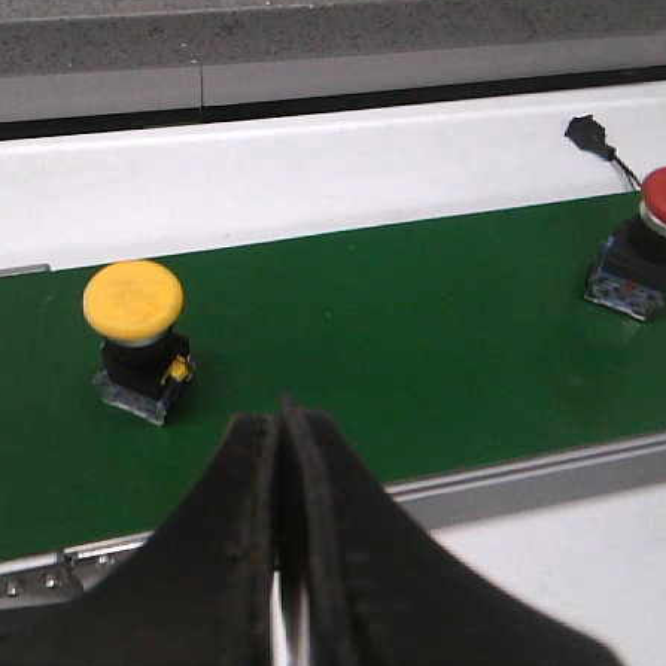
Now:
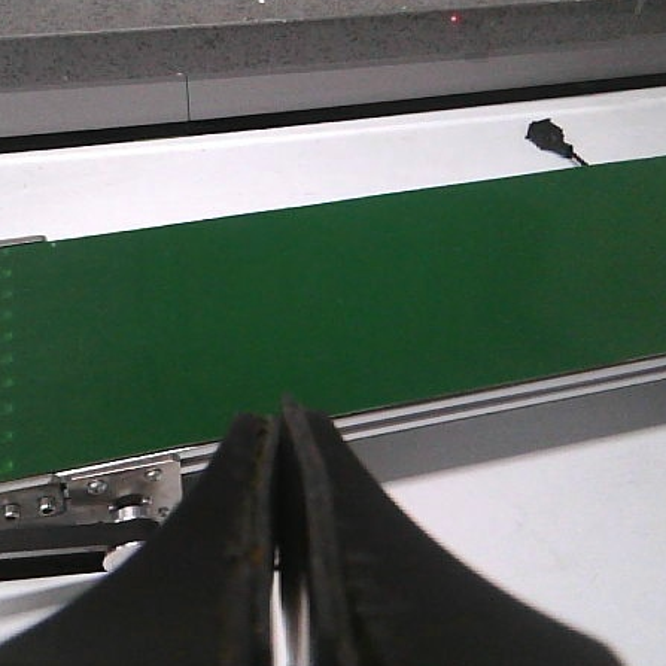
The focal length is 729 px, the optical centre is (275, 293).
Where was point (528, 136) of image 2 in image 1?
[567, 133]
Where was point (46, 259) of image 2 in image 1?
[49, 294]
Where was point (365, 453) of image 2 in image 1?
hidden
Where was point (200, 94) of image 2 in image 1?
[216, 81]
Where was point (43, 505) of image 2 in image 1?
[49, 581]
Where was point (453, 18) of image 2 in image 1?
[496, 5]
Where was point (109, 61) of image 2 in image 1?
[118, 47]
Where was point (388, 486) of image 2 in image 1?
hidden
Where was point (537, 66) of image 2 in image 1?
[581, 53]
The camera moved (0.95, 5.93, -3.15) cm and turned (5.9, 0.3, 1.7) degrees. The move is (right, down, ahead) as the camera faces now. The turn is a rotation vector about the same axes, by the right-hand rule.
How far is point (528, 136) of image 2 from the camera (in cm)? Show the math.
In image 1: (567, 133)
Lens distortion: small
Without the rotation = (567, 133) rotated by (-5.9, -0.3, -1.7) degrees = (554, 202)
Parallax in y = 202 - 136 = 66 px
Pixels from centre = 202 - 293 = -91 px
Depth = (focal length * move down - pixels from centre * move ahead) / parallax = (729 * 5.93 - (-91) * (-3.15)) / 66 = (4322.97 - 286.65) / 66 = 4036.32 / 66 = 61.2 cm
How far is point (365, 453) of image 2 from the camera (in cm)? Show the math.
In image 1: hidden, so can't triangulate
Depth: about 39.3 cm
